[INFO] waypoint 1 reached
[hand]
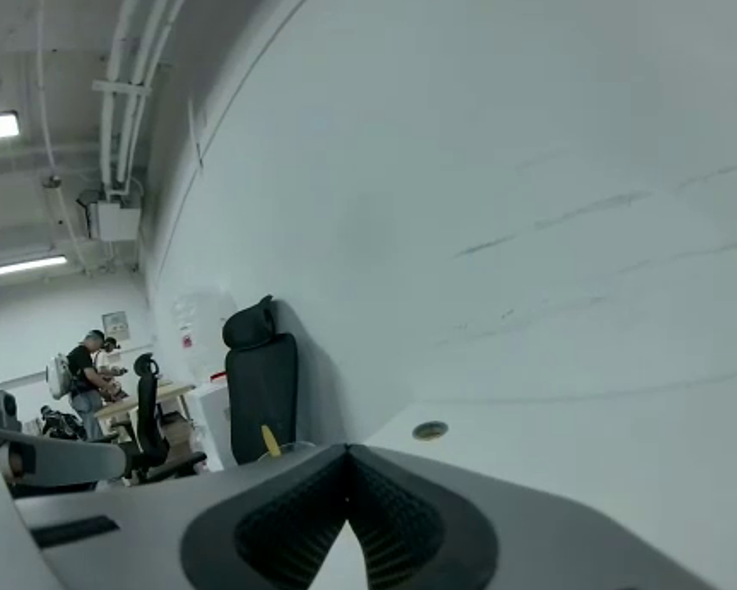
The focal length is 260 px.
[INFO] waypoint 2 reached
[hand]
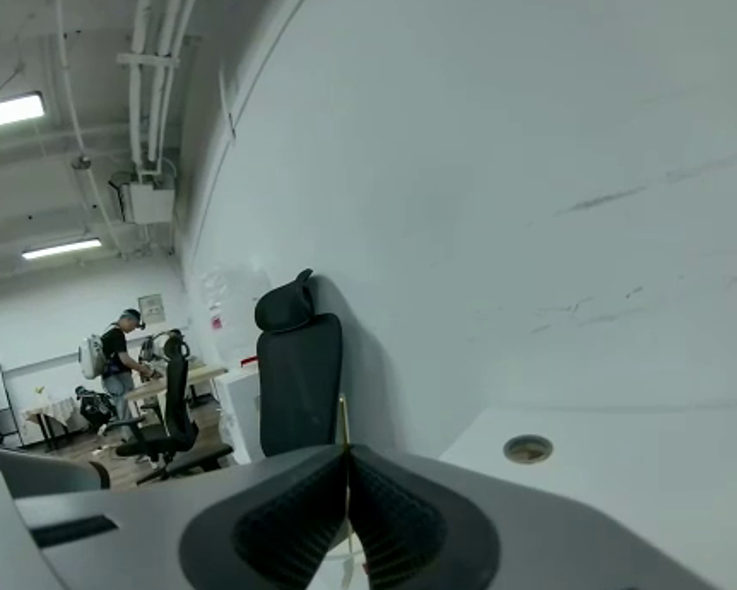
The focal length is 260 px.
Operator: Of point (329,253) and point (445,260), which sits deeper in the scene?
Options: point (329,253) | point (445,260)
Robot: point (329,253)
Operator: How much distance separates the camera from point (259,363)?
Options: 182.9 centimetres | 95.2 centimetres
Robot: 95.2 centimetres
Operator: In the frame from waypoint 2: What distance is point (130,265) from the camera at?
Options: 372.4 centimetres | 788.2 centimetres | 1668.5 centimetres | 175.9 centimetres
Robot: 372.4 centimetres
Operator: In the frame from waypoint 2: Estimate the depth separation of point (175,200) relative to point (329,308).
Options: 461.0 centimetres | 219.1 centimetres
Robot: 219.1 centimetres
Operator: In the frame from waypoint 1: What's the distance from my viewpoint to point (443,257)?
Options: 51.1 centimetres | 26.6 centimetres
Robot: 51.1 centimetres
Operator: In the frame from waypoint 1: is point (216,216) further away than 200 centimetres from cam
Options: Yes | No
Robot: No
